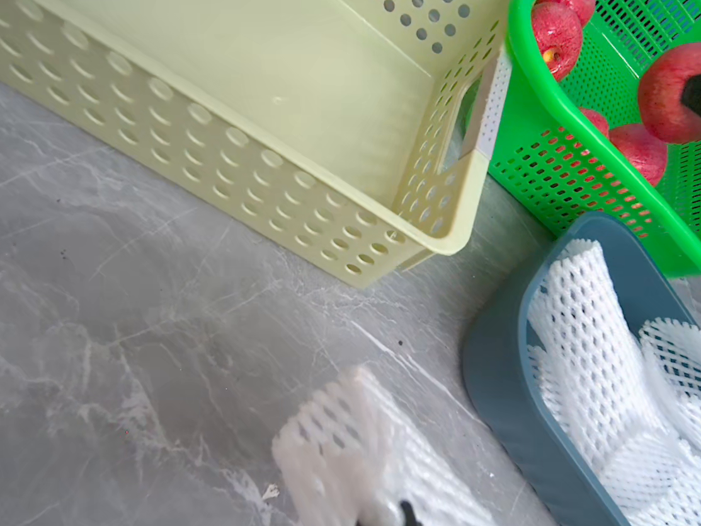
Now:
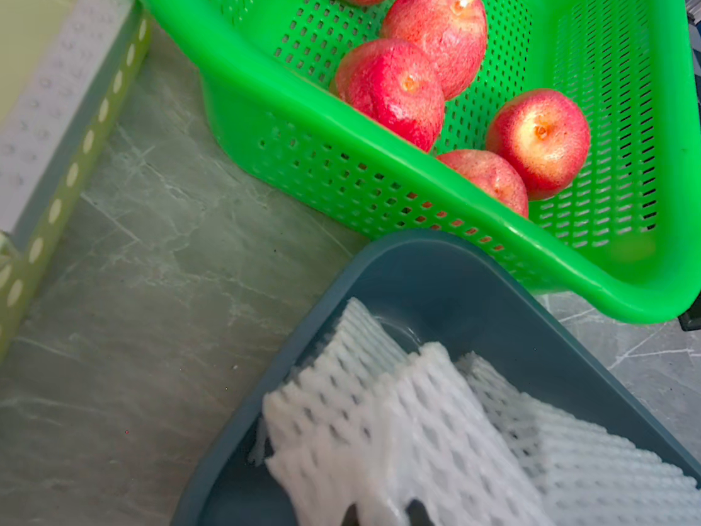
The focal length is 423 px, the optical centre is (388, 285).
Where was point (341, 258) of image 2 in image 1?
[524, 231]
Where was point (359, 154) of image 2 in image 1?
[604, 160]
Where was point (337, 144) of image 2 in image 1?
[595, 153]
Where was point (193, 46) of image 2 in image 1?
[543, 95]
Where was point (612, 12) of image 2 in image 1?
out of view
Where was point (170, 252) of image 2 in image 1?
hidden
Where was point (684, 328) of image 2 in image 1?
out of view
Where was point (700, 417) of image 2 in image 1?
out of view
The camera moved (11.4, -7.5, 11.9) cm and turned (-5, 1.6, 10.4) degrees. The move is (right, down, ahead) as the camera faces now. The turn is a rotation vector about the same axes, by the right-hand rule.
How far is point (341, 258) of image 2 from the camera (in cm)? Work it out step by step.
In image 1: (524, 231)
Lens distortion: small
With the camera's turn undone = (524, 231) rotated by (5, -1.6, -10.4) degrees = (498, 171)
Disparity in x = 498 − 341 = 157 px
Pixels from centre = 498 − 388 = 110 px
Depth = (focal length × move right − pixels from centre × move ahead) ÷ disparity = (423 × 11.4 − 110 × 11.9) ÷ 157 = (4822.2 − 1309) ÷ 157 = 3513.2 ÷ 157 = 22.4 cm
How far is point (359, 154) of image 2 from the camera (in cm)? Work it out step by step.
In image 1: (604, 160)
Lens distortion: small, but non-square pixels can throw off triangulation
Depth ≈ 12.8 cm
